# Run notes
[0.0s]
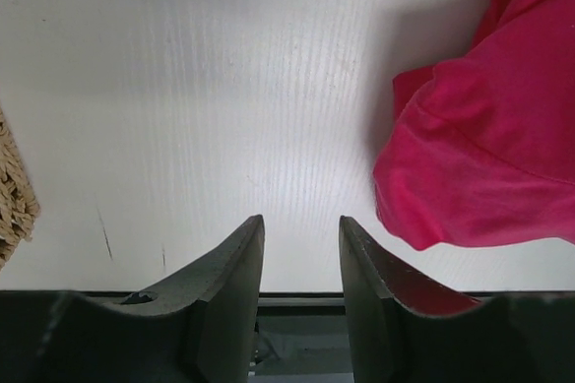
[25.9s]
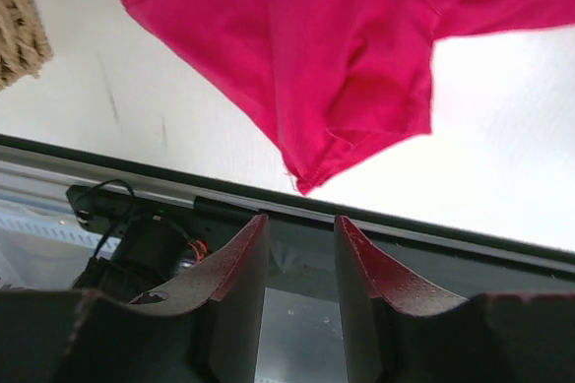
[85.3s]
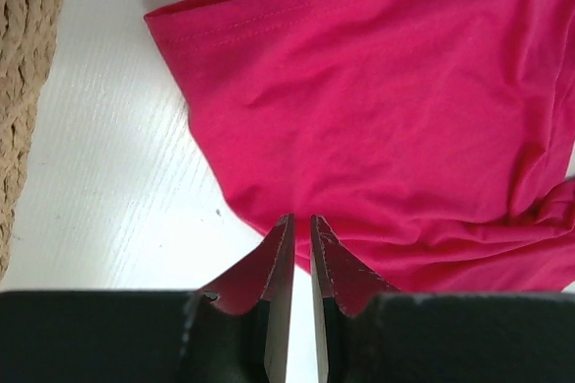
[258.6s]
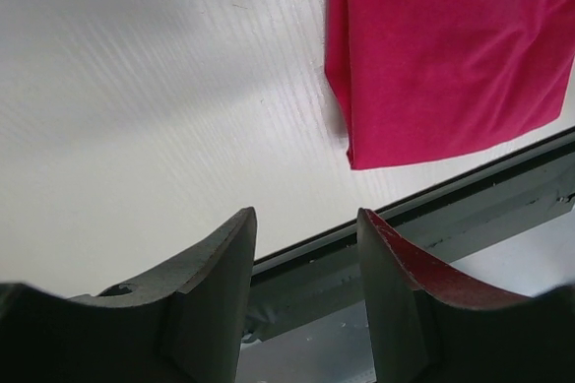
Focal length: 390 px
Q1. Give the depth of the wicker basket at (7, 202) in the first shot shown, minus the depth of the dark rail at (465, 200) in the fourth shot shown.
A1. -5.7 in

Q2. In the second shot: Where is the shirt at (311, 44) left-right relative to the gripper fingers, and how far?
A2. 0.2 in to the right

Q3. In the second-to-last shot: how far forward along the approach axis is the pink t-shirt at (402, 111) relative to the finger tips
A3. ~4.9 in

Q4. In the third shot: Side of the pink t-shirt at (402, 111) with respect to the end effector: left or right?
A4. Right

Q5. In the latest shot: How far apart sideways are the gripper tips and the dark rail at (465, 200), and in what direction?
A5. 6.2 in to the right

